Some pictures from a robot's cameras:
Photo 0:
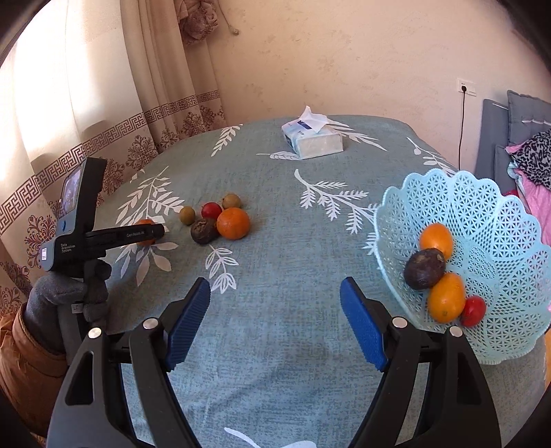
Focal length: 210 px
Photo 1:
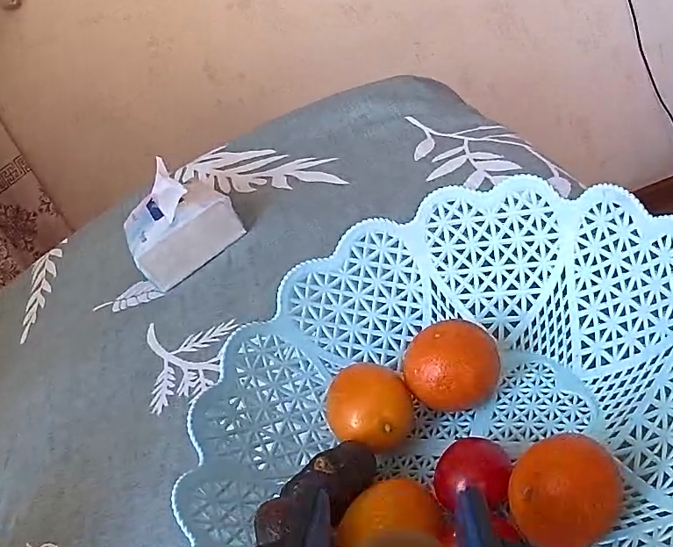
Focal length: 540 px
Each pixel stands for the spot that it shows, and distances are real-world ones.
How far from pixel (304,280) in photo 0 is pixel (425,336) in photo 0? 13.3 cm
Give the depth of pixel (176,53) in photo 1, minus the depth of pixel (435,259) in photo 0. 98.5 cm
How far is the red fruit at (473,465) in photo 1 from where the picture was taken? 16.9 cm
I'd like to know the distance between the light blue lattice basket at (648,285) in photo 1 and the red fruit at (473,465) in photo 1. 9.7 cm
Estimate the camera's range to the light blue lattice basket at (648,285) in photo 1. 18.2 cm
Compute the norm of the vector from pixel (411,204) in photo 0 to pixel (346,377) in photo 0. 18.1 cm
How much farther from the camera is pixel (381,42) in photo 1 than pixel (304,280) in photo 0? 96.3 cm
